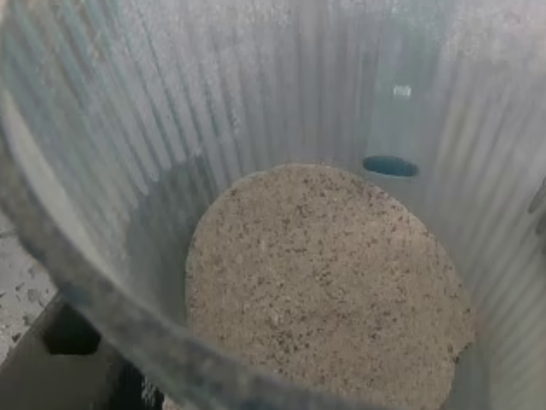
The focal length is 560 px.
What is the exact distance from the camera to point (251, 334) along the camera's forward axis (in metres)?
0.147

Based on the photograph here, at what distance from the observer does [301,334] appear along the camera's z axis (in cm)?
14.8

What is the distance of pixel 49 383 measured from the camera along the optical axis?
0.076 meters

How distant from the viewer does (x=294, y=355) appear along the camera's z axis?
14.5cm

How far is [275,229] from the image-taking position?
0.160m

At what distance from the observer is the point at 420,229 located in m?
0.163

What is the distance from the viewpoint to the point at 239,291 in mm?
153

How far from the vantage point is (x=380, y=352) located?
0.145 m

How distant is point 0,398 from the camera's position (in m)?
0.074
